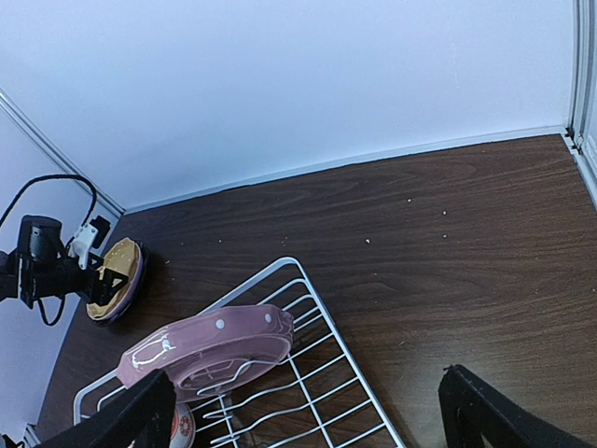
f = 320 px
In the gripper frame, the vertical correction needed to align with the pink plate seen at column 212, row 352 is 10.6 cm down.
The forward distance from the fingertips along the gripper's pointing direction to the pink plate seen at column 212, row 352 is 11.2 cm.
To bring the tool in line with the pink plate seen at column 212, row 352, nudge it left.
